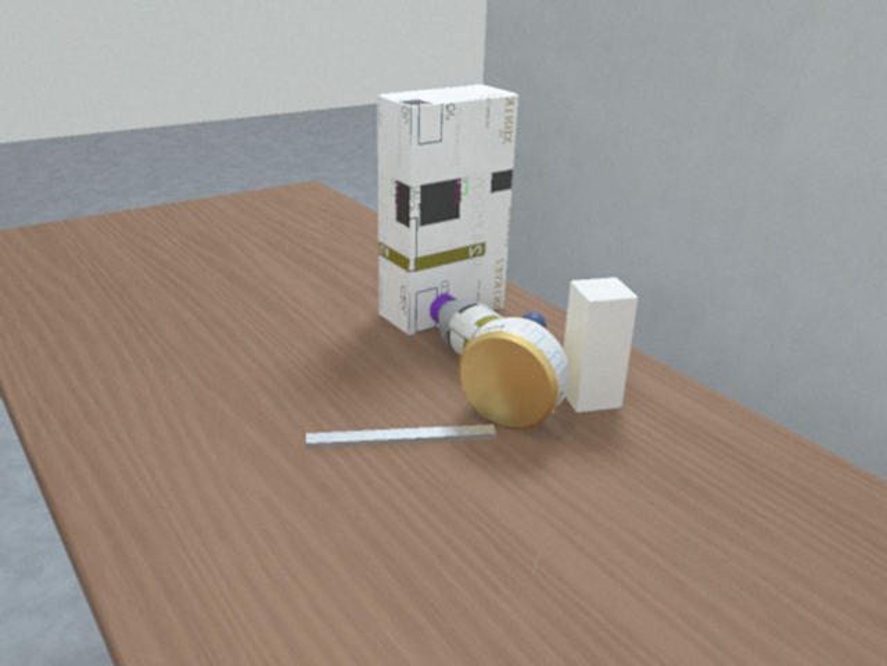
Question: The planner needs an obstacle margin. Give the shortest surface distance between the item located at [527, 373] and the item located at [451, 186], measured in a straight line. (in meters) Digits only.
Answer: 0.127

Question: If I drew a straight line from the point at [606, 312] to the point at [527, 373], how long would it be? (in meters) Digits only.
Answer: 0.082

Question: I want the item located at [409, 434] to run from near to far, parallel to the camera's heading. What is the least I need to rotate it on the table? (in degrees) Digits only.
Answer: 82

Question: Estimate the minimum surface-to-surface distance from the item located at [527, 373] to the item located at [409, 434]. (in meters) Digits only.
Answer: 0.005

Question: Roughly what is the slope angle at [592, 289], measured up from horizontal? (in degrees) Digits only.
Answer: 1

